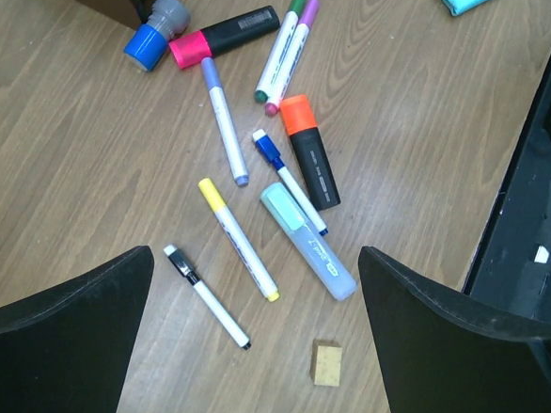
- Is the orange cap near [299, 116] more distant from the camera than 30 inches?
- no
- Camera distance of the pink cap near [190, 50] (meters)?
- 0.33 meters
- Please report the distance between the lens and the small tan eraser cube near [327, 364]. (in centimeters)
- 31 centimeters
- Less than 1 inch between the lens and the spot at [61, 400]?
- no
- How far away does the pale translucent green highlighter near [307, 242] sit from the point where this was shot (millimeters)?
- 320 millimeters
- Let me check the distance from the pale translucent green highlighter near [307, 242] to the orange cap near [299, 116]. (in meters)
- 0.11 meters
